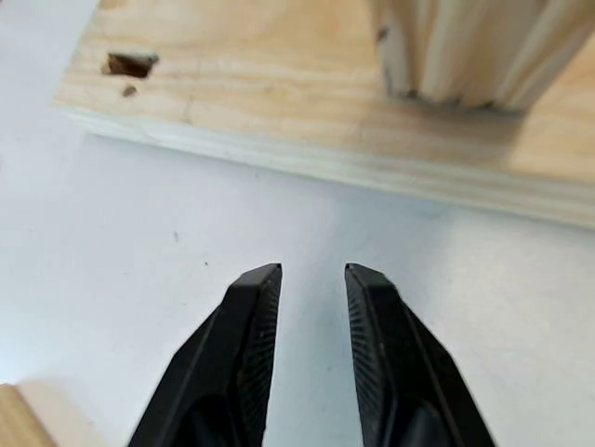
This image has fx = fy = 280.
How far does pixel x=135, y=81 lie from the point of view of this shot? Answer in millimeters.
132 millimeters.
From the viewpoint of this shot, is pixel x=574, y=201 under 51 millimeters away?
No.
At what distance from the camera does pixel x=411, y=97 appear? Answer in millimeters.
90 millimeters.
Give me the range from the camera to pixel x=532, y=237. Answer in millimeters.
91 millimeters.
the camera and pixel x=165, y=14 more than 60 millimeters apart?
Yes.
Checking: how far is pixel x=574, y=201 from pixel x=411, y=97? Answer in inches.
2.3 inches.
